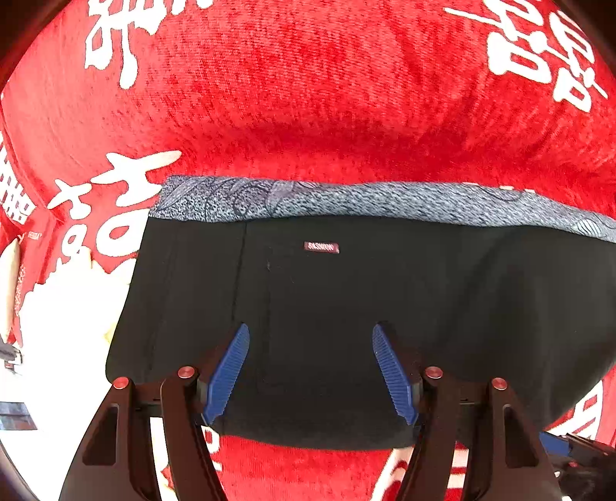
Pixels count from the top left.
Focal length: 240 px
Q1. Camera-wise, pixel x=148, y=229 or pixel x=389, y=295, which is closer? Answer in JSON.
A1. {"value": "pixel x=389, y=295"}

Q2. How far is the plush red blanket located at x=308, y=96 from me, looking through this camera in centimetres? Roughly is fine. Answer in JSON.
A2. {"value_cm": 15}

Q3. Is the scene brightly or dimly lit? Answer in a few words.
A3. Brightly lit

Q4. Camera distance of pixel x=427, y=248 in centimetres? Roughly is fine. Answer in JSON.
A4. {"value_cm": 15}

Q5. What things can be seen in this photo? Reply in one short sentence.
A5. A dark piece of clothing with a grey patterned band lies on a red fabric with white characters, with black gripper fingers with blue pads in front.

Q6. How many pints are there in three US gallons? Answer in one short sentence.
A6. There are 24 pints in three US gallons.

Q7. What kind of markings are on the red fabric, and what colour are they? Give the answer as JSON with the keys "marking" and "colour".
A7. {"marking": "large written characters", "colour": "white"}

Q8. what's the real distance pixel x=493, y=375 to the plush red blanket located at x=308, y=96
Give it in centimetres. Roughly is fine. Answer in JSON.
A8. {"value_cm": 24}

